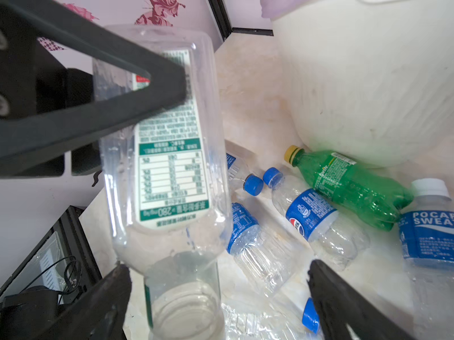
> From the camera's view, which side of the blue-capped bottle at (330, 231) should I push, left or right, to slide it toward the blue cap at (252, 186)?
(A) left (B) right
B
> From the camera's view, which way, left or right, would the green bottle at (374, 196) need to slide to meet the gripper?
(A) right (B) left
B
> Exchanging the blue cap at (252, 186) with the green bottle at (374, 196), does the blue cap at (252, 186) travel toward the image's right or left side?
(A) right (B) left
A
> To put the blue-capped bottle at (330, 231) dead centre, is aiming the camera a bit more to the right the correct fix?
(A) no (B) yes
B
